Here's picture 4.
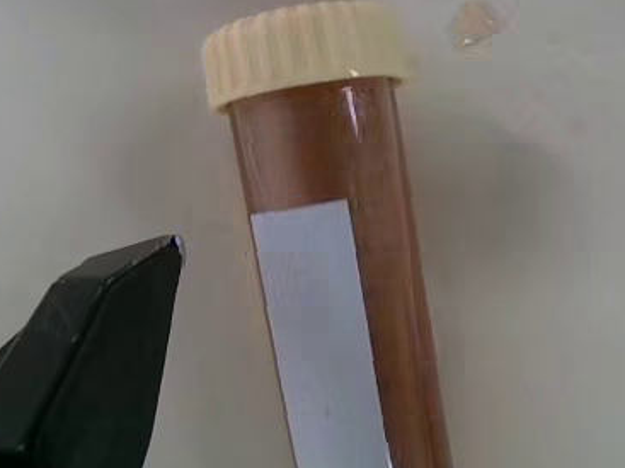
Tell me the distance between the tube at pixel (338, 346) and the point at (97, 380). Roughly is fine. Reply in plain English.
The distance of the tube at pixel (338, 346) from the point at (97, 380) is about 5 centimeters.
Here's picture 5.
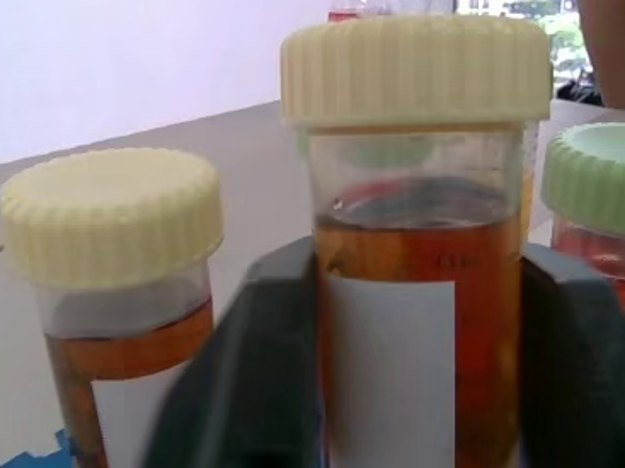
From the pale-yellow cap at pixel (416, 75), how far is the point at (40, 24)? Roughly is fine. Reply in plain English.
distance from the pale-yellow cap at pixel (416, 75) to the point at (40, 24) is roughly 80 centimeters
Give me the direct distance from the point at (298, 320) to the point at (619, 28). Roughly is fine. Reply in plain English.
The point at (619, 28) lies at a distance from the point at (298, 320) of about 84 centimeters.
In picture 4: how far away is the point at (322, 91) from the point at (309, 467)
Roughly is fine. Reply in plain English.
The distance from the point at (309, 467) to the point at (322, 91) is 7 centimeters.
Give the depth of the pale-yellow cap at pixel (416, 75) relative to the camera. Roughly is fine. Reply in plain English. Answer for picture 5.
The distance from the camera to the pale-yellow cap at pixel (416, 75) is 8 centimeters.
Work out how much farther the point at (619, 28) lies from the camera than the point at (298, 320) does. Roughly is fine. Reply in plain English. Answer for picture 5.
The camera's distance to the point at (619, 28) is greater than its distance to the point at (298, 320) by 70 centimeters.
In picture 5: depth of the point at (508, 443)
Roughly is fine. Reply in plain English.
The distance between the lens and the point at (508, 443) is 9 centimeters.
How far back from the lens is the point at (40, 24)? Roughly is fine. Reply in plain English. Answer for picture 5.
The camera's distance to the point at (40, 24) comes out to 78 centimeters.
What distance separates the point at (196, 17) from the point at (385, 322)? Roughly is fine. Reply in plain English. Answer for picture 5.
The point at (196, 17) and the point at (385, 322) sit about 91 centimeters from each other.
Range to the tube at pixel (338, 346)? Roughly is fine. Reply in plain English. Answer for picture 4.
The tube at pixel (338, 346) appears at a camera distance of 11 centimeters.
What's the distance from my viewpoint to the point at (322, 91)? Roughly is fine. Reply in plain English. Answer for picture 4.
The distance from the camera to the point at (322, 91) is 11 centimeters.
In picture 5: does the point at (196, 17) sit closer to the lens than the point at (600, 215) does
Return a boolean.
False
